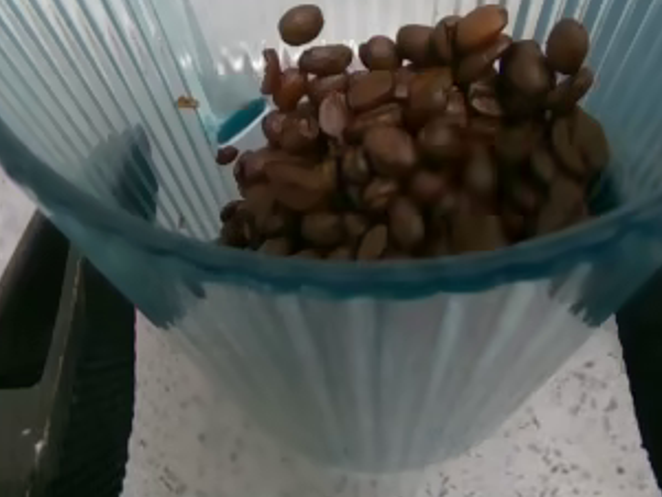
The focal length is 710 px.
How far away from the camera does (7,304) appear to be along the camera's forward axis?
0.280 ft

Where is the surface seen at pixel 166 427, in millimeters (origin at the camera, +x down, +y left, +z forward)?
(67, 62, 270)

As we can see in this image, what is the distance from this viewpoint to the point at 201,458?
0.869ft

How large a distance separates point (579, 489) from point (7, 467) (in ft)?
0.76

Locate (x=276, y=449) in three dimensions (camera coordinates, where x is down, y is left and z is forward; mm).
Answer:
(73, 20, 267)

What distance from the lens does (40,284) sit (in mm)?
89

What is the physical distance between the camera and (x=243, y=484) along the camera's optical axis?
26.0 cm

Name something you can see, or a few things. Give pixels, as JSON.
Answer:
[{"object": "cup", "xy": [383, 352]}]

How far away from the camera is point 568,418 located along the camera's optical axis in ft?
0.89

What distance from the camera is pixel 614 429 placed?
0.879 feet

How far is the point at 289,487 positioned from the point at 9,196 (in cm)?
18.4

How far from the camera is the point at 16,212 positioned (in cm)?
32.0

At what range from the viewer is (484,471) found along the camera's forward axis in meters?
0.26
